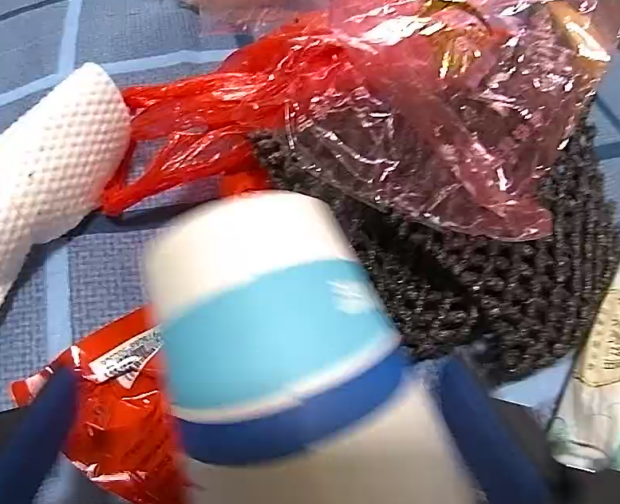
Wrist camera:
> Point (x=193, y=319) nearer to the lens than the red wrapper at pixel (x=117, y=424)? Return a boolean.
true
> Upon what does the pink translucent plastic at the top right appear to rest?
The pink translucent plastic appears to rest on a black, coarsely woven material.
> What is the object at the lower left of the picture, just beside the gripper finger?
A shiny red packet
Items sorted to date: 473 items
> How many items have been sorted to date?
A total of 473 items have been sorted to date.
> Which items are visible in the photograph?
The photograph shows a white and blue rounded object, a white textured object, red and pink plastic, a red packet, a black mesh-like material, a partly visible clear item and a blue patterned cloth.
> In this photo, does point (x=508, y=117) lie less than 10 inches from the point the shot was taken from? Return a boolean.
true
